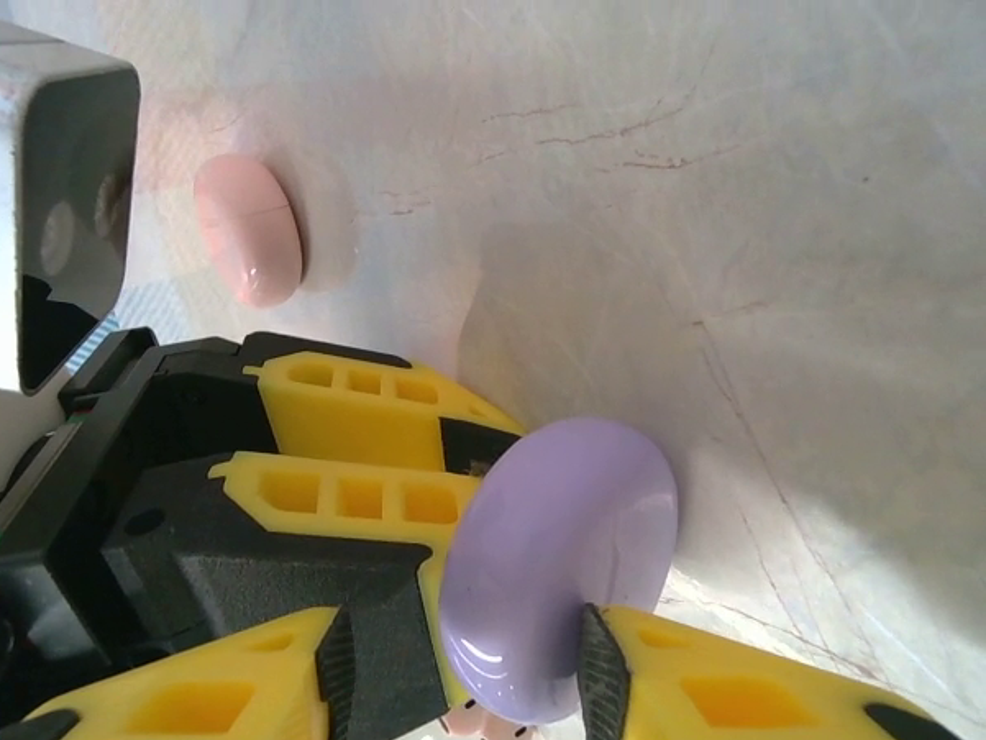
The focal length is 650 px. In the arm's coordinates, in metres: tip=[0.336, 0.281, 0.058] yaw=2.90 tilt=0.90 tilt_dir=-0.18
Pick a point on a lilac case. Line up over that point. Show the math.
Lilac case: at (560, 566)
Where the gripper would land: (467, 636)
Offset right in the image ≈ 0.005 m
Offset up in the image ≈ 0.009 m
Image right, in the arm's axes = (cos(yaw), sin(yaw)) = (cos(2.90), sin(2.90)) = (-0.971, 0.239)
Image up, in the arm's axes = (-sin(yaw), cos(yaw)) = (-0.239, -0.971)
Move = offset right × image right + offset up × image up = 0.005 × (-0.971, 0.239) + 0.009 × (-0.239, -0.971) = (-0.007, -0.008) m
Goal = tip + move = (0.336, 0.281) + (-0.007, -0.008) = (0.329, 0.273) m
Distance to move = √((-0.007)² + (-0.008)²) = 0.011 m
Already lined up (within 0.02 m)? 0.011 < 0.02, so yes
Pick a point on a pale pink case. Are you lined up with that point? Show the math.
Pale pink case: at (250, 230)
Where the gripper would land: (467, 636)
Offset right in the image ≈ -0.140 m
Offset up in the image ≈ 0.026 m
Image right, in the arm's axes = (cos(yaw), sin(yaw)) = (cos(2.90), sin(2.90)) = (-0.971, 0.239)
Image up, in the arm's axes = (-sin(yaw), cos(yaw)) = (-0.239, -0.971)
Move = offset right × image right + offset up × image up = -0.140 × (-0.971, 0.239) + 0.026 × (-0.239, -0.971) = (0.130, -0.059) m
Goal = tip + move = (0.336, 0.281) + (0.130, -0.059) = (0.466, 0.222) m
Distance to move = √(0.130² + (-0.059)²) = 0.143 m
Lined up (within 0.02 m)? 0.143 ≥ 0.02, so no
